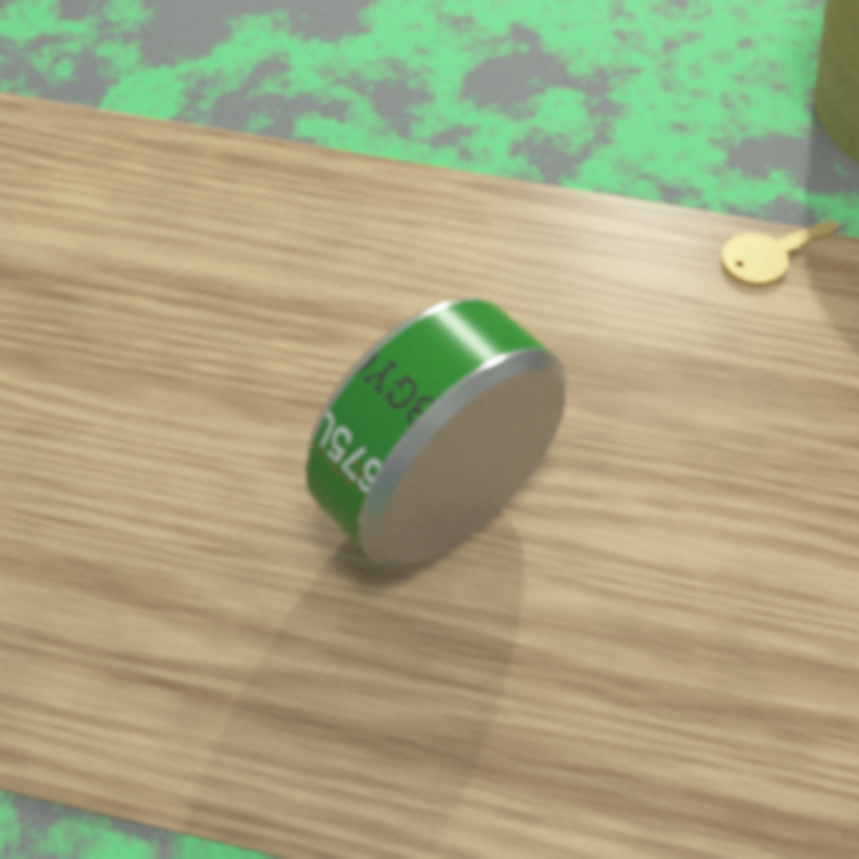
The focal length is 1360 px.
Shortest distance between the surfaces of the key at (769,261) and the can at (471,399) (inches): 4.6
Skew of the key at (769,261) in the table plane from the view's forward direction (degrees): 46
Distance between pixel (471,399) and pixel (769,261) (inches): 7.5
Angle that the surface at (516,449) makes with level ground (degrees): 90
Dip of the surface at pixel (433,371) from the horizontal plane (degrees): 9
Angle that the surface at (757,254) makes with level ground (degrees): 0
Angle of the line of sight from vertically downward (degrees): 36
